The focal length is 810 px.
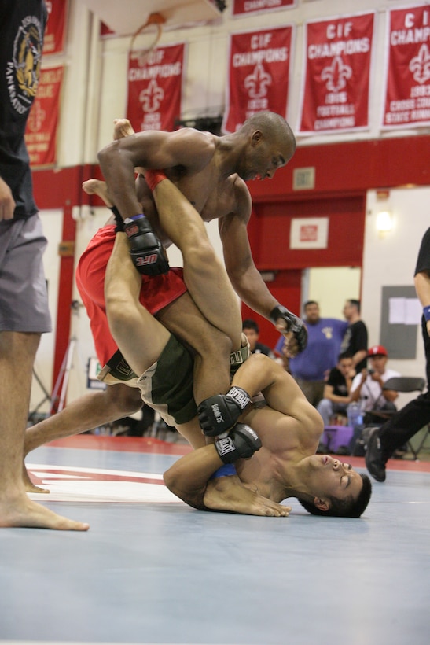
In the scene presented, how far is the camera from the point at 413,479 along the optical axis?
504 centimetres

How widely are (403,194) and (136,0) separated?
453cm

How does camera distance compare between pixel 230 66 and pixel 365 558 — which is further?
pixel 230 66

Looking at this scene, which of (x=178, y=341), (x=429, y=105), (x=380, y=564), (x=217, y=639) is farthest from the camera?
(x=429, y=105)

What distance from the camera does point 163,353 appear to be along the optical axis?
261 centimetres

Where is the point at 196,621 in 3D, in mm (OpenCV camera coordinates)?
(-28, 447, 1211)

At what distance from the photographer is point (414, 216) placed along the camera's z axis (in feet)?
32.5

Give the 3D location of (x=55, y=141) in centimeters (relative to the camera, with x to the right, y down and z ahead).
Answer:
(-255, -288, 1292)

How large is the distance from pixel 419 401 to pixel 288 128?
2094mm

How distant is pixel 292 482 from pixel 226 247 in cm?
110

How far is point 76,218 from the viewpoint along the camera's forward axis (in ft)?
41.2

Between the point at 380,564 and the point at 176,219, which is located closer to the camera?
the point at 380,564

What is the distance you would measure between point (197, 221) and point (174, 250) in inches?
290

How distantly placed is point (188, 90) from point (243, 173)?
363 inches

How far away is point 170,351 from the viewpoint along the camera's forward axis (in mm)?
2627

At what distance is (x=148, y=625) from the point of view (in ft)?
3.85

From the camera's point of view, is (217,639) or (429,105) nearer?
(217,639)

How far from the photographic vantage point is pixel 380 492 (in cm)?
392

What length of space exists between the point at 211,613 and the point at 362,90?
9.75 m

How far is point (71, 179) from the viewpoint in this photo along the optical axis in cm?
1268

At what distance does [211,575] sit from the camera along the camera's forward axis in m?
1.53

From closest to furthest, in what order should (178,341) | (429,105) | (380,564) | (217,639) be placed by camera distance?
(217,639) < (380,564) < (178,341) < (429,105)

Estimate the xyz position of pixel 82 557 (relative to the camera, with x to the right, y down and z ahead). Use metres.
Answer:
(-0.26, 0.47, 1.62)
